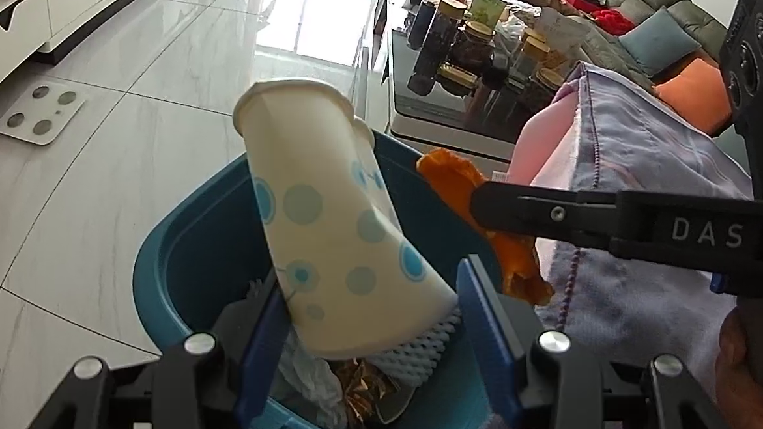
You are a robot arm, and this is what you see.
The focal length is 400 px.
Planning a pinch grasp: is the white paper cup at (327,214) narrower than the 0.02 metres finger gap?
no

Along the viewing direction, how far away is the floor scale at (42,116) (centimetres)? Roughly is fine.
About 96 centimetres.

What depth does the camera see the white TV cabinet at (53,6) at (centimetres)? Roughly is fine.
Roughly 102 centimetres from the viewpoint.

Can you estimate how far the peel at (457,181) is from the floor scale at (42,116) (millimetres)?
Straight line: 1402 millimetres.

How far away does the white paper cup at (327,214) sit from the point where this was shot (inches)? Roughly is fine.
4 inches, roughly.

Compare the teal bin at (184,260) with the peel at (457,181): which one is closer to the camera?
The nearer one is the peel.

